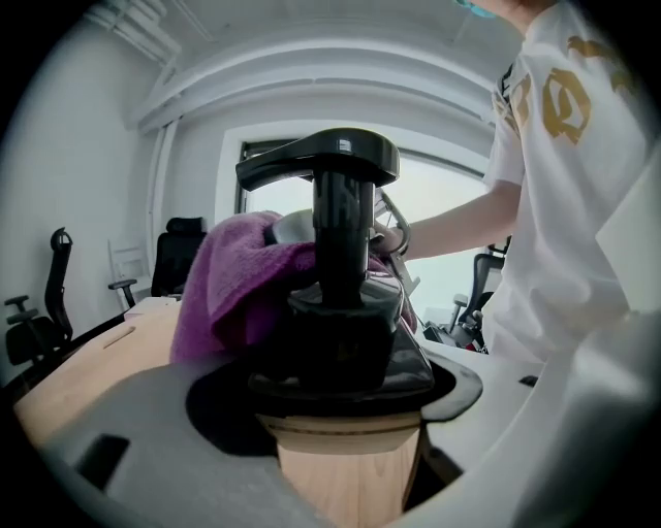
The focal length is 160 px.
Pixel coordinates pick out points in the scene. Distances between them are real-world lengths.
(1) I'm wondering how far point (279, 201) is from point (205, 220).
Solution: About 676 millimeters.
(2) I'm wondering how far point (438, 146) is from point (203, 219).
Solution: About 2024 millimeters.
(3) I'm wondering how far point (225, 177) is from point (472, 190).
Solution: About 2308 millimeters.
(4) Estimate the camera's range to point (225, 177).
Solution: About 1066 millimeters.
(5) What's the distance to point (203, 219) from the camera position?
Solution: About 1061 millimeters.
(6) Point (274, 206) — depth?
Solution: About 1353 millimeters.
